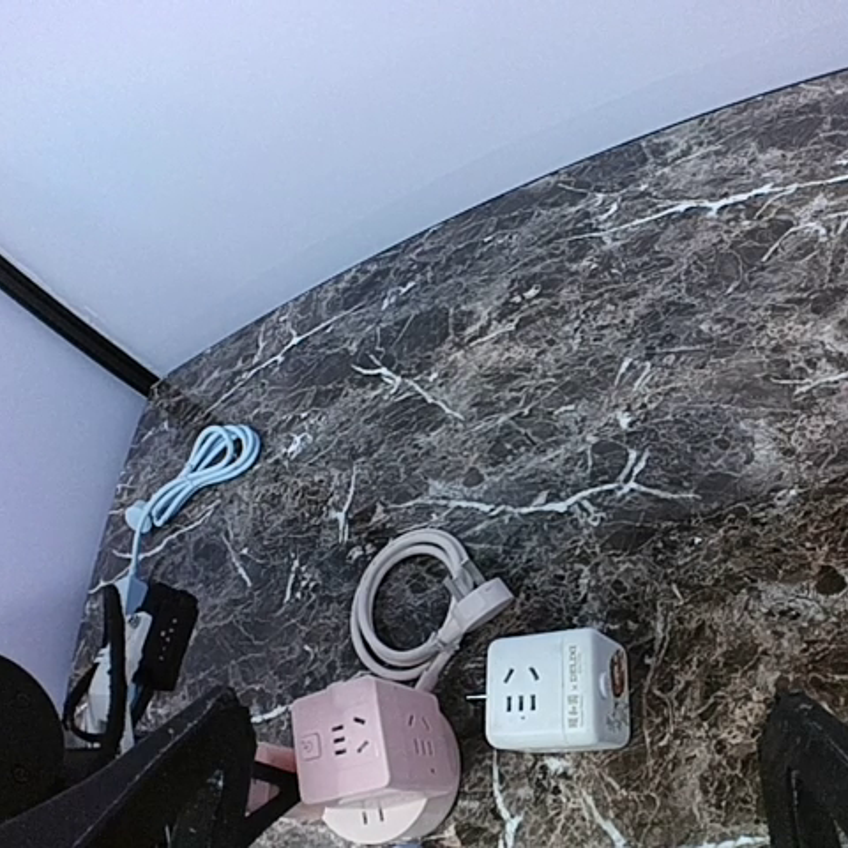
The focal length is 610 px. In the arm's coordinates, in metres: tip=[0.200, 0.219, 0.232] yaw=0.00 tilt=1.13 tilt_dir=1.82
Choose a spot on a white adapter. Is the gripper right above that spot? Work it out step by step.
White adapter: pixel (555, 684)
Going straight down, the gripper lands at: (722, 765)
Offset right in the image ≈ -0.064 m
Offset up in the image ≈ 0.044 m
Image right, in the arm's axes = (cos(yaw), sin(yaw)) = (cos(0.00), sin(0.00)) = (1.000, 0.000)
Image up, in the arm's axes = (-sin(yaw), cos(yaw)) = (0.000, 1.000)
Move = offset right * image right + offset up * image up = -0.064 * (1.000, 0.000) + 0.044 * (0.000, 1.000) = (-0.064, 0.044) m
Goal = tip + move = (0.200, 0.219) + (-0.064, 0.044) = (0.136, 0.263) m
Distance to move = sqrt((-0.064)^2 + 0.044^2) = 0.078 m
Lined up (within 0.02 m)? 0.078 >= 0.02, so no
